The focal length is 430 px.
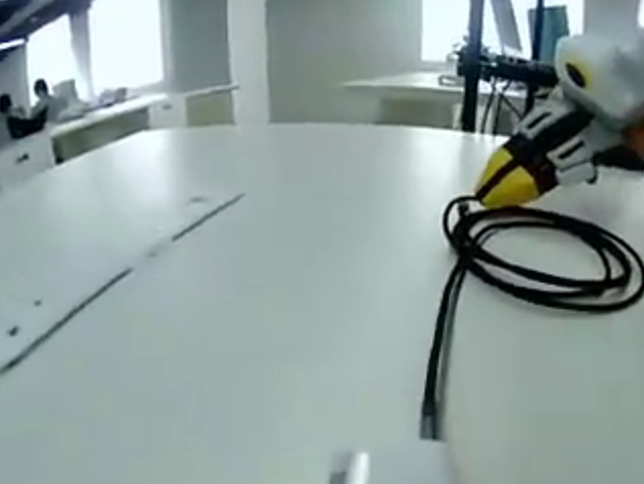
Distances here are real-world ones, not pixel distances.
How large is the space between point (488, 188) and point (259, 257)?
0.19 metres

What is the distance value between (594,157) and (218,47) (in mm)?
4379

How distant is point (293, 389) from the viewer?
18.2 centimetres

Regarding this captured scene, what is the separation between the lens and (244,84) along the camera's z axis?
427.3 cm

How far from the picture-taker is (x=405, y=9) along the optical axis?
14.105 feet

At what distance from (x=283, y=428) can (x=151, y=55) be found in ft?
19.22

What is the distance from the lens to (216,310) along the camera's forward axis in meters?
0.24

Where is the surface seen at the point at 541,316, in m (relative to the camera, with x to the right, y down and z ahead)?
(0.123, 0.039, 0.216)

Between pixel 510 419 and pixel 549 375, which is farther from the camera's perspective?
pixel 549 375

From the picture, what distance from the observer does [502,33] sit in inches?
28.81

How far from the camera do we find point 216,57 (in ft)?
13.29

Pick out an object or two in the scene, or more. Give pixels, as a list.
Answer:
- black cable (531,265)

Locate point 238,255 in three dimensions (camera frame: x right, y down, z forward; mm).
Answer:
(-61, 9, 310)

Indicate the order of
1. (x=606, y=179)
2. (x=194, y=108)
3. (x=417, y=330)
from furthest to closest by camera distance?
(x=194, y=108)
(x=606, y=179)
(x=417, y=330)

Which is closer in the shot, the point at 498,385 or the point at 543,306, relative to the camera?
the point at 498,385

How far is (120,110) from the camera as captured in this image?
254.8 centimetres

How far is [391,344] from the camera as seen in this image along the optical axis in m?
0.20

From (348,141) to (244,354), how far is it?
0.50 metres
